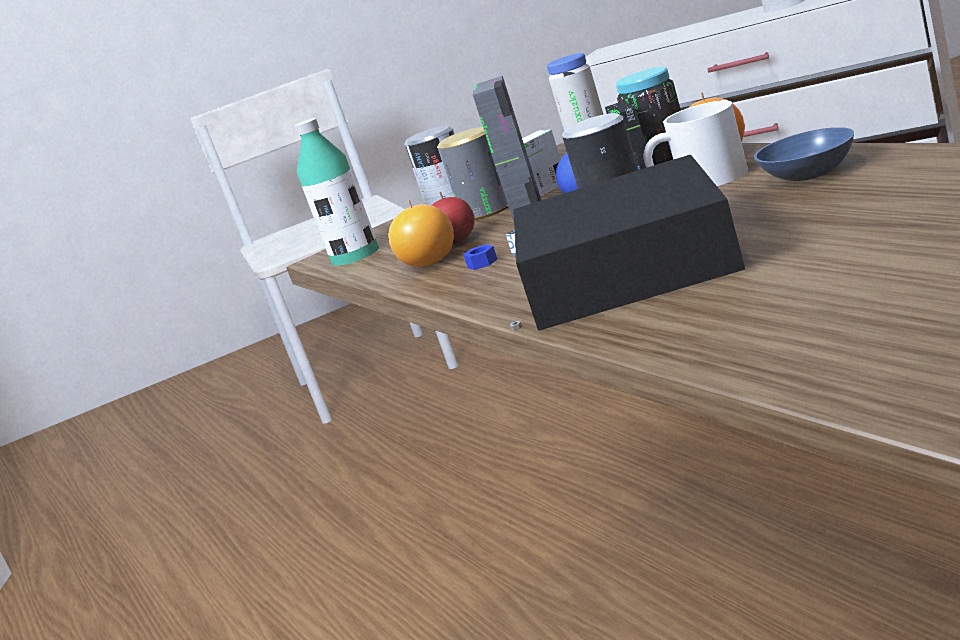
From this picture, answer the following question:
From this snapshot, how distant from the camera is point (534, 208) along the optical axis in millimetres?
1190

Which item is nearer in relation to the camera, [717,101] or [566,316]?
[566,316]

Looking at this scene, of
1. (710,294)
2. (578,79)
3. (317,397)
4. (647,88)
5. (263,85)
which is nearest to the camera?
(710,294)

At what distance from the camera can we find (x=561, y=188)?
1419 mm

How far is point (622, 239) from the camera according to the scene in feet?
3.339

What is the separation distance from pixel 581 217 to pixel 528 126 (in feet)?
10.180

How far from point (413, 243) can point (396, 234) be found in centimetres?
2.6

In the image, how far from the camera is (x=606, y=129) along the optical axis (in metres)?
1.279

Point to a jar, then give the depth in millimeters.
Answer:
[574,89], 1630 millimeters

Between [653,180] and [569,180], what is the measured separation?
0.882ft

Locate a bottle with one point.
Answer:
(333, 197)

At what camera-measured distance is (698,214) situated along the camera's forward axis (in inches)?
39.72

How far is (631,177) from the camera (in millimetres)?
1181

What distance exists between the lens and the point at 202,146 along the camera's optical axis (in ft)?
10.426

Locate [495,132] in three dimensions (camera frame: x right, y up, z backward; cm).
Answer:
(1.9, 22.9, -137.4)

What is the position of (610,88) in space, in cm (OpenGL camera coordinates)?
(30.2, 53.7, -260.8)

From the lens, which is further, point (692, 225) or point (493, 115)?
point (493, 115)

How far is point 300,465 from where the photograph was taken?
9.323ft

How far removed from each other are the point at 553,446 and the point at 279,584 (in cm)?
65.6
